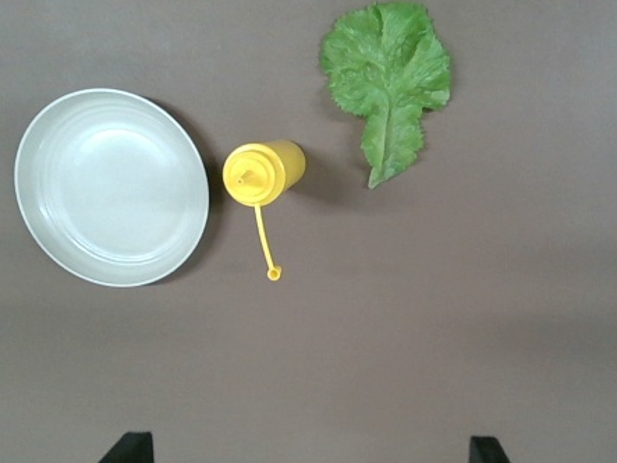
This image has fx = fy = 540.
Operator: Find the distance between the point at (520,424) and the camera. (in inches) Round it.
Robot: 22
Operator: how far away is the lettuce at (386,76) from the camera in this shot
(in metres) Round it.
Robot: 0.50
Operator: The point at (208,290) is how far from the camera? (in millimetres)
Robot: 583
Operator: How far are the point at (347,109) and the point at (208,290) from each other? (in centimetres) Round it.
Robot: 24
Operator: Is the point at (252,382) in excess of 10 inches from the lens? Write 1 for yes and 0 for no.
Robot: 1
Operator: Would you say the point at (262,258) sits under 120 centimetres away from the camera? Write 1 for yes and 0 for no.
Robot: 1
